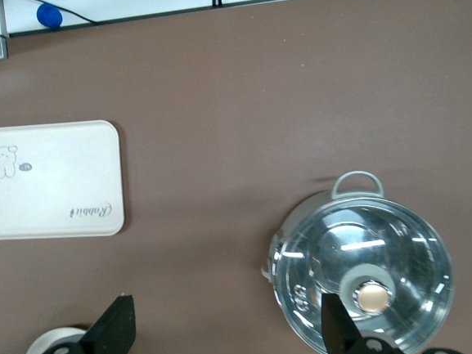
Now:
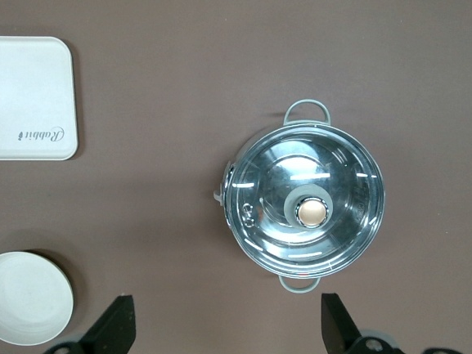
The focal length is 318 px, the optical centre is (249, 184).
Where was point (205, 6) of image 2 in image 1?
[244, 79]
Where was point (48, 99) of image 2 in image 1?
[97, 177]
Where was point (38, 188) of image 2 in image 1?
[87, 262]
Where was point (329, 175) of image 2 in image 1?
[383, 243]
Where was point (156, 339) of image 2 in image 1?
out of view
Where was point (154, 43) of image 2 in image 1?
[195, 118]
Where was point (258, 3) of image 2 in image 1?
[296, 72]
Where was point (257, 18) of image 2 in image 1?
[295, 86]
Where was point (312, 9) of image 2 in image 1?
[352, 73]
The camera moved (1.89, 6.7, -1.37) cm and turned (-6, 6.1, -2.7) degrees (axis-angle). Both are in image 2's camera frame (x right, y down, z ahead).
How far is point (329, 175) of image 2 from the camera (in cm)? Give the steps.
Same point in image 1: (383, 243)
Lens distortion: small
Corrected for the turn = (383, 243) rotated by (6, -6.1, 2.7) degrees = (341, 213)
Disparity in y = 213 - 175 = 38 px
Pixels from centre = 213 - 184 = 29 px
Depth = (focal length * move down - pixels from centre * move ahead) / disparity = (318 * 6.7 - 29 * (-1.37)) / 38 = (2130.6 - (-39.73)) / 38 = 2170.33 / 38 = 57.1 cm
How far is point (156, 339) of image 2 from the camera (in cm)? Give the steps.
Same point in image 1: out of view, so can't triangulate
Estimated depth ~ 65.7 cm
